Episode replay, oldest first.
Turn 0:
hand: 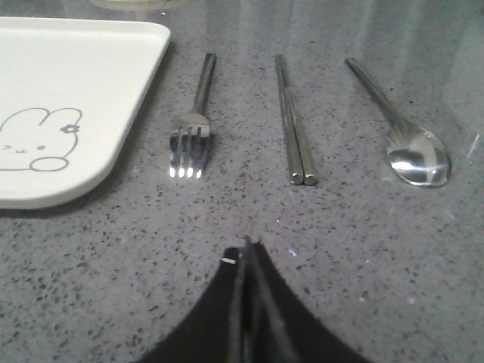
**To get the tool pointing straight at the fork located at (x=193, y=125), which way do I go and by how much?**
32 mm to the left, 19 mm up

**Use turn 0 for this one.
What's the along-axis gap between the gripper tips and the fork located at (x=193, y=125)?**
123 mm

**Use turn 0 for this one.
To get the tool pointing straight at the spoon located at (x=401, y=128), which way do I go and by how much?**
106 mm to the right, 9 mm up

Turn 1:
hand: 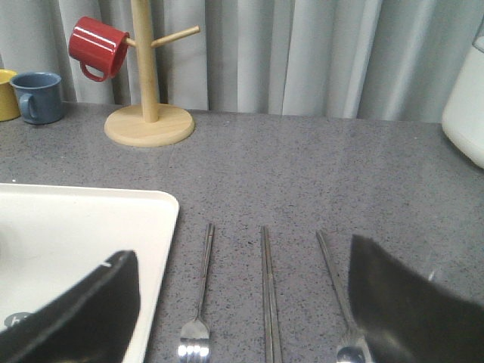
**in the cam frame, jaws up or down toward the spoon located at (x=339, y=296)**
down

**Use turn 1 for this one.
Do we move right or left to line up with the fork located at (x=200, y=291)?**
left

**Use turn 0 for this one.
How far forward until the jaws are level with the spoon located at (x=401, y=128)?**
153 mm

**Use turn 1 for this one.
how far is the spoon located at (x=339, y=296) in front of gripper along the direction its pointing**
206 mm

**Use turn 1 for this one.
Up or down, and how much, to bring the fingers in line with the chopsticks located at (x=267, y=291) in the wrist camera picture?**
168 mm down

